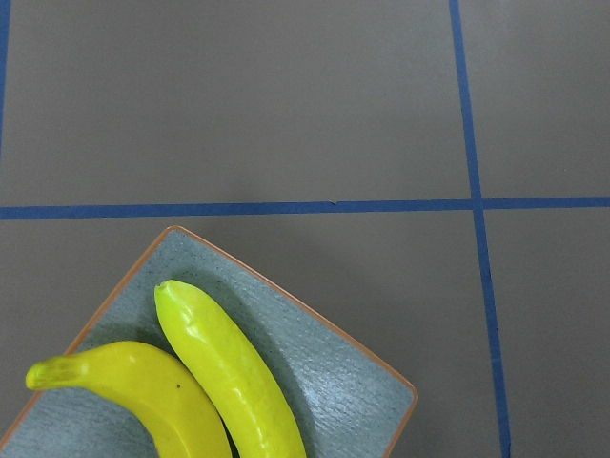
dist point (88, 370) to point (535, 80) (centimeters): 46
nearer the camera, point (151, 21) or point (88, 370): point (88, 370)
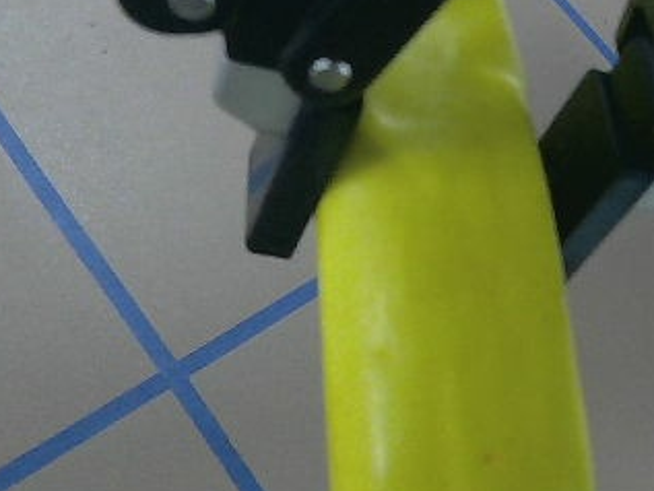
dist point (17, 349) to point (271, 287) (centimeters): 13
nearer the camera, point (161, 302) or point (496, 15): point (496, 15)
